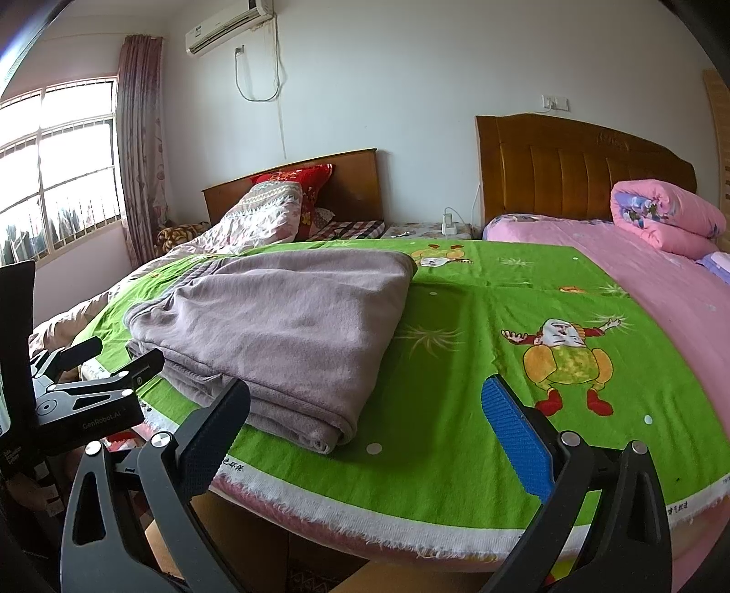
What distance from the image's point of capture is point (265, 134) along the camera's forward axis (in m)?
1.658

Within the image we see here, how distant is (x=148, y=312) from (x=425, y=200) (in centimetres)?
162.6

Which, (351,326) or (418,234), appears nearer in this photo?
(351,326)

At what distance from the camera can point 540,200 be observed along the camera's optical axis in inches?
48.94

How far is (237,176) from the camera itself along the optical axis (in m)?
1.851

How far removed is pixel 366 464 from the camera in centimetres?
15.6

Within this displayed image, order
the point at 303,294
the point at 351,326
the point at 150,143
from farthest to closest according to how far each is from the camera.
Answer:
1. the point at 150,143
2. the point at 303,294
3. the point at 351,326

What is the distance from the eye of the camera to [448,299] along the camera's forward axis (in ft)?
1.107

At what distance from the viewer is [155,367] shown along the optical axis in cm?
16.1

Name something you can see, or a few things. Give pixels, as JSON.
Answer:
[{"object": "rolled pink quilt", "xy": [666, 219]}, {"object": "pink bed", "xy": [639, 255]}]

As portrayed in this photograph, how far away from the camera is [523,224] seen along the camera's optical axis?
1071mm

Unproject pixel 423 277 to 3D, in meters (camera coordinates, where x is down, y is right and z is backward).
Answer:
(-0.038, 0.085, -0.411)

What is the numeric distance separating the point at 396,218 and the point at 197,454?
5.813 ft

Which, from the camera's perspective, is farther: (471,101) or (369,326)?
(471,101)

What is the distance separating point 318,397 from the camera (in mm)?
164

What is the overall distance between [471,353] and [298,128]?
74.61 inches

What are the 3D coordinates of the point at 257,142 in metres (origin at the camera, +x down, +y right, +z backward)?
(-1.163, -0.783, -1.696)

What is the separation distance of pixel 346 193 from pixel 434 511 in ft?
5.830
